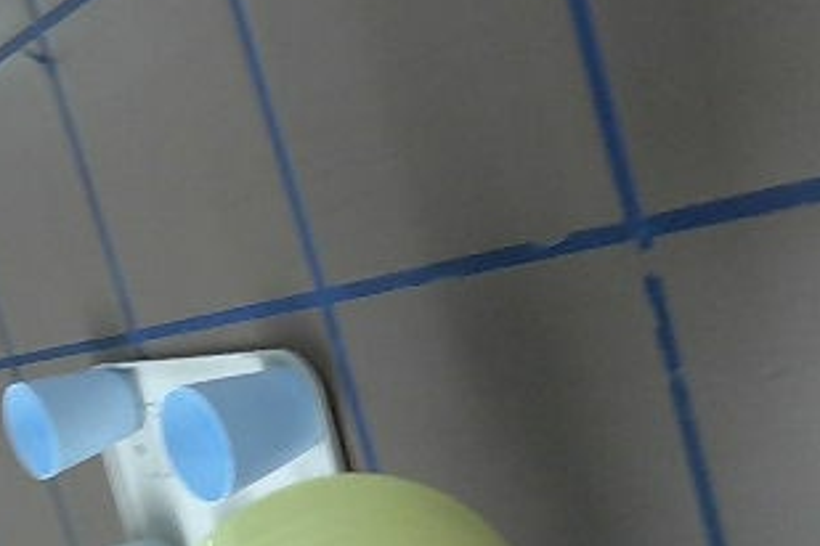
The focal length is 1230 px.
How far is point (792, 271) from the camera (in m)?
0.51
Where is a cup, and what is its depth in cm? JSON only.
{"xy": [234, 430], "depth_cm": 73.8}
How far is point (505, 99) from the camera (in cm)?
59.8
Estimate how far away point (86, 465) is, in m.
1.09
